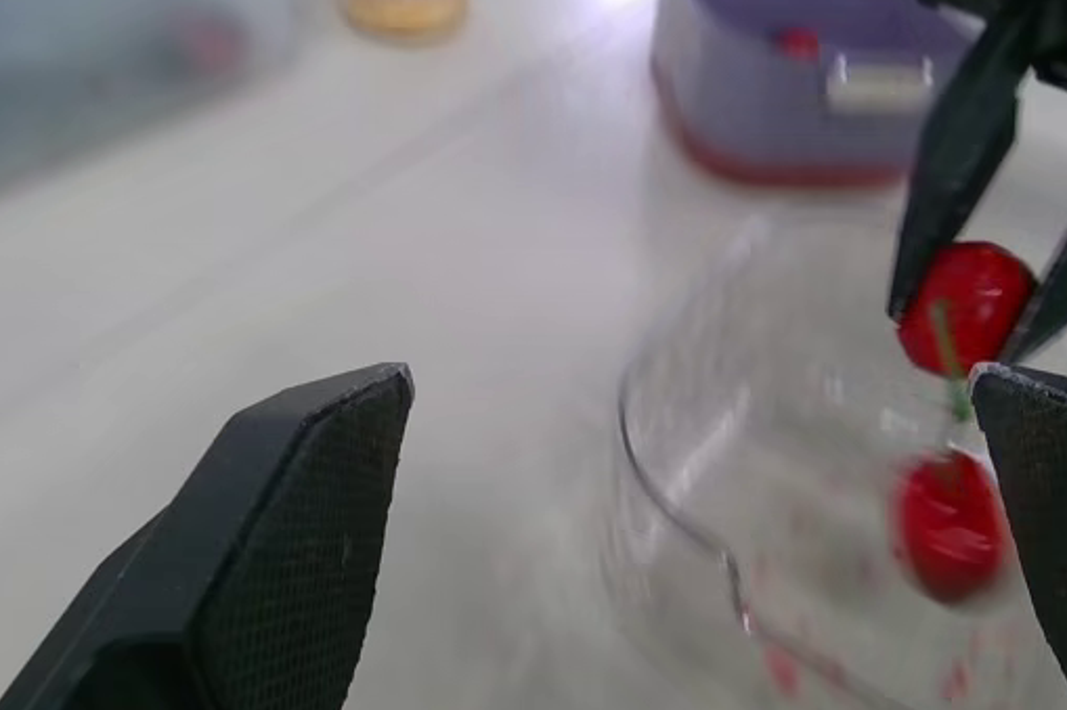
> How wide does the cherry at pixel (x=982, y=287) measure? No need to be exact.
2 cm
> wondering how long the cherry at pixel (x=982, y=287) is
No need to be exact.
3 cm
